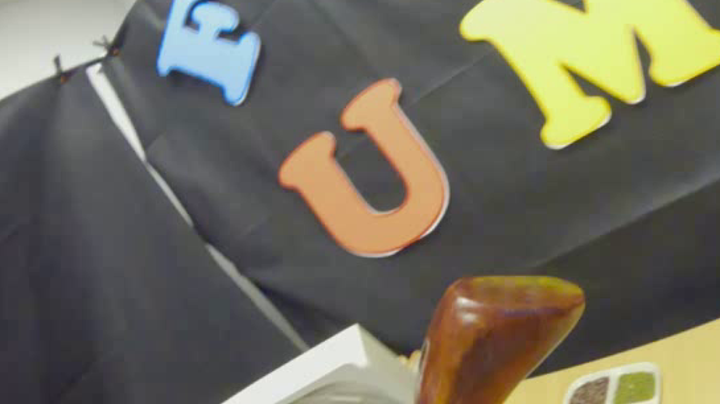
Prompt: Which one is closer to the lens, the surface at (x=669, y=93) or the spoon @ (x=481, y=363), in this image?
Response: The spoon @ (x=481, y=363).

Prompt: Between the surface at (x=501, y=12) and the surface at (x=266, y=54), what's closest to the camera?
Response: The surface at (x=501, y=12).

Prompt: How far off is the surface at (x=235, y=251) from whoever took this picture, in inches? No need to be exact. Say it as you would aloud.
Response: Thirty-six inches.

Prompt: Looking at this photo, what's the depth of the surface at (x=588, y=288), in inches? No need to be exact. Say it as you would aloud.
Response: Twenty-five inches.

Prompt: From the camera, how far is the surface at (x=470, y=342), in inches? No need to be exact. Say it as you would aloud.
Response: Three inches.

